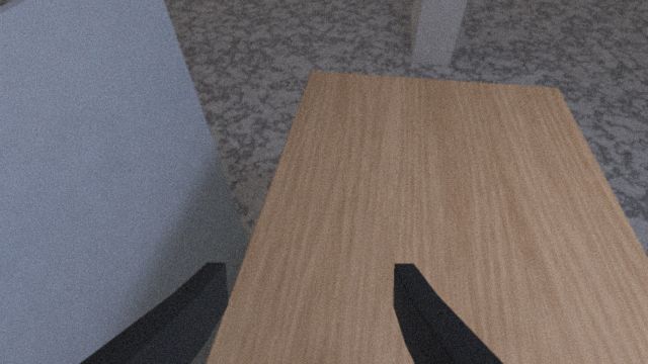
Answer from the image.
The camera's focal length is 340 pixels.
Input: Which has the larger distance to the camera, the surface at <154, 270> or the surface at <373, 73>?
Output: the surface at <373, 73>
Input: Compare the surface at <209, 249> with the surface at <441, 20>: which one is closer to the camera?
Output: the surface at <209, 249>
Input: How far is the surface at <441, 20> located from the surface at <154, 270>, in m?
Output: 2.40 metres
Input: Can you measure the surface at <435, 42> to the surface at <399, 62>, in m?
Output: 0.30 metres
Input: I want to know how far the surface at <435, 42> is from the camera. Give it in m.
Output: 2.50 metres
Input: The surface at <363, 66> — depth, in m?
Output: 2.64 metres
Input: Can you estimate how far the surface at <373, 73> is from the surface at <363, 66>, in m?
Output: 0.12 metres
